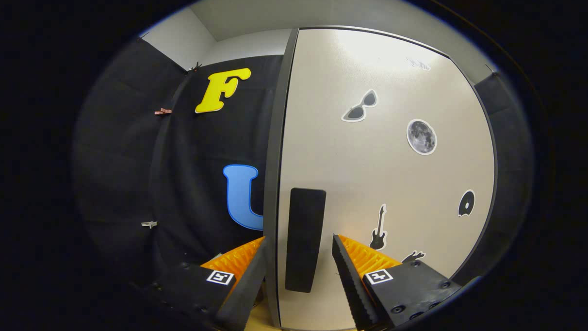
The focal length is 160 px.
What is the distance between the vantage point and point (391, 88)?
14.7cm

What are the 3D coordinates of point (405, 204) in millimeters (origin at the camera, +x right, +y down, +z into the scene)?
(120, 48, 131)

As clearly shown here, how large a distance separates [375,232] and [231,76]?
953mm

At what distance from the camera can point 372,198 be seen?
0.459 feet

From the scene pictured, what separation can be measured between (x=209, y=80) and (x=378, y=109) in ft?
3.15

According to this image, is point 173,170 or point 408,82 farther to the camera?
point 173,170

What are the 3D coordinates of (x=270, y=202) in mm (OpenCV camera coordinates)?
(-26, 45, 162)

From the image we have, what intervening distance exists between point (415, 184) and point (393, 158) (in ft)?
0.14

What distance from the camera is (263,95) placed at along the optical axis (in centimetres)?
64.5

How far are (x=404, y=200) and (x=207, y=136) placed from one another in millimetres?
762

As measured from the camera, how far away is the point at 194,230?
61.2cm

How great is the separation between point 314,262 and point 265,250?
5.5 centimetres

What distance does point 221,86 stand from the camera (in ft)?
2.22

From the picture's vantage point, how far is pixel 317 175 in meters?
0.15

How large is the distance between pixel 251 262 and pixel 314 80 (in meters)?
0.23

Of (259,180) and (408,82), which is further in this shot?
(259,180)

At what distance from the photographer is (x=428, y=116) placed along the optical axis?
132mm

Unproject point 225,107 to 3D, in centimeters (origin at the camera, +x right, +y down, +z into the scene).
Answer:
(-33.2, -31.5, 65.3)

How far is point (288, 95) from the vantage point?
0.17 metres

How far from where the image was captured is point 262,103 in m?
0.64
